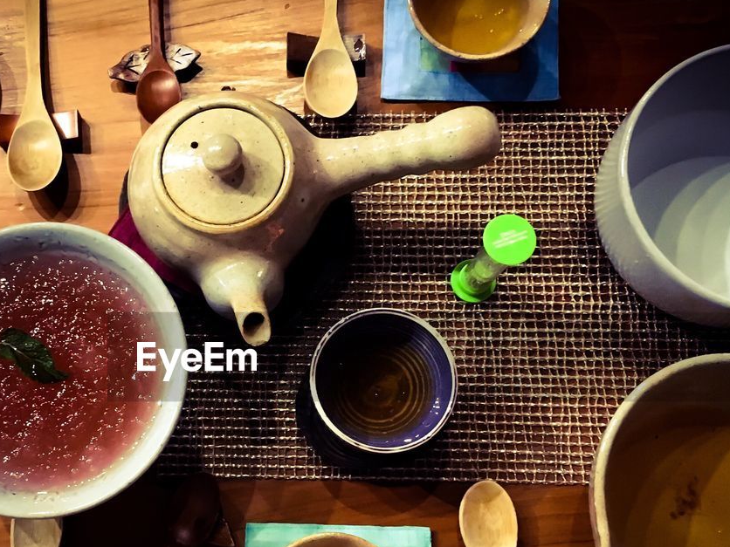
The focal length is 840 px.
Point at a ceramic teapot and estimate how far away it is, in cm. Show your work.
Location: (268, 189)
Edges: (138, 226), (497, 126)
Span in the image = √((497 - 138)² + (226 - 126)²) = 373 px
Physical span ≈ 18.4 cm
Distance = focal length · physical span / span in the image = 840 · 18.4 / 373 = 41.4 cm
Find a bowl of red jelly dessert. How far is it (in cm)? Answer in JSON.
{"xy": [36, 370], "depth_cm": 43.4}
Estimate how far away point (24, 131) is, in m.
0.511
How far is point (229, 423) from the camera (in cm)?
49.4
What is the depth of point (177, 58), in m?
0.514
